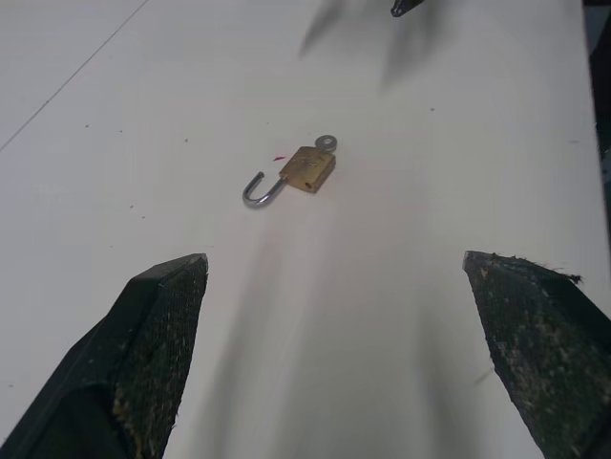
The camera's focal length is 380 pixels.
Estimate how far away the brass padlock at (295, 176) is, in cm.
20.1
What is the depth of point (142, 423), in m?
0.064
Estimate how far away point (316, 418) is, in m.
0.138
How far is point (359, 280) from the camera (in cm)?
16.4
